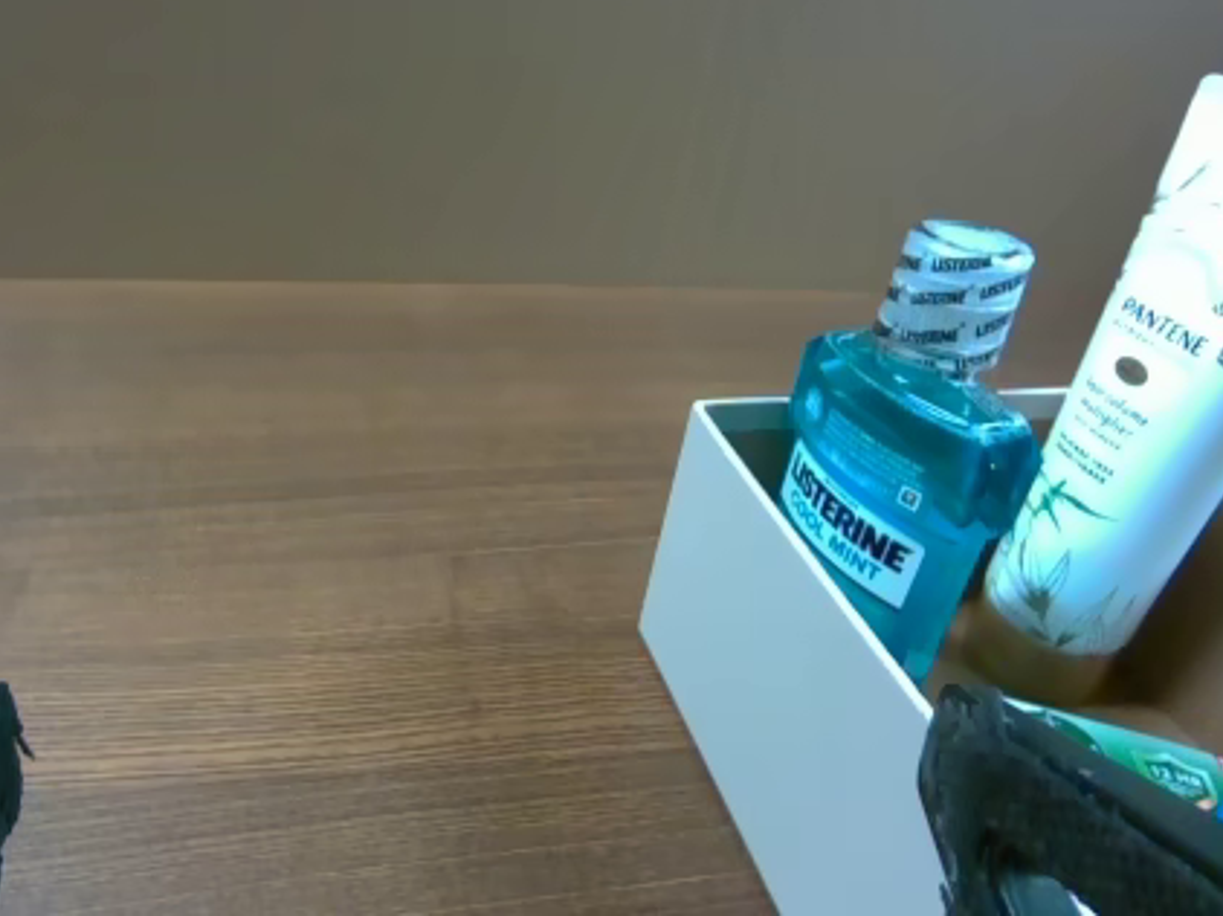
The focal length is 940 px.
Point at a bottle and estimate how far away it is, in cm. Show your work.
Location: (911, 471)
Opposite edges: (797, 433), (1035, 463)
Size in the image = √((1035 − 797)² + (463 − 433)²) = 240 px
Actual size ≈ 6.4 cm
Depth = focal length × actual size / size in the image = 940 × 6.4 / 240 = 25.1 cm
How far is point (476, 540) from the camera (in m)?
0.40
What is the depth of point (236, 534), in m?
0.39
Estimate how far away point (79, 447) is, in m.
0.43
